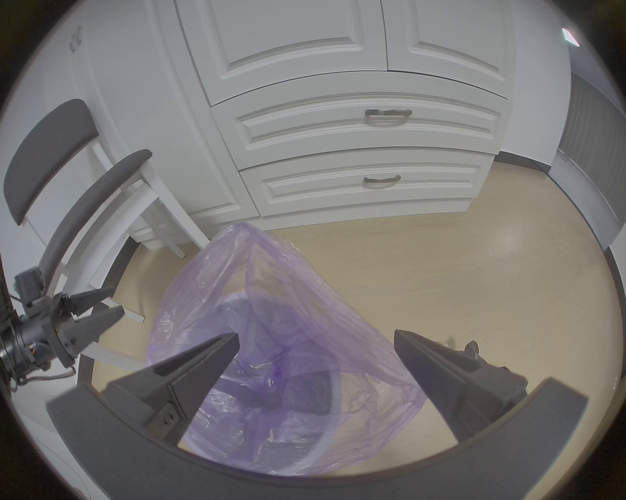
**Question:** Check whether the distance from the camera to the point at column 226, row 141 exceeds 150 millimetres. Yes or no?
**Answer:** Yes

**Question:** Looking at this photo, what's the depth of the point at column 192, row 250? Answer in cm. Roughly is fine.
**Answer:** Approximately 66 centimetres

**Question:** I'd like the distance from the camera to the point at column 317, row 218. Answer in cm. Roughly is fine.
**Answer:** Approximately 59 centimetres

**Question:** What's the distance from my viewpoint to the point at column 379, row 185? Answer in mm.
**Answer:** Approximately 467 millimetres

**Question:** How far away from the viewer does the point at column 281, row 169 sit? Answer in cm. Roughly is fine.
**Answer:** Approximately 43 centimetres

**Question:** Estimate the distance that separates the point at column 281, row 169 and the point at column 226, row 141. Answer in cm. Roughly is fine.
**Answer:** Approximately 17 centimetres

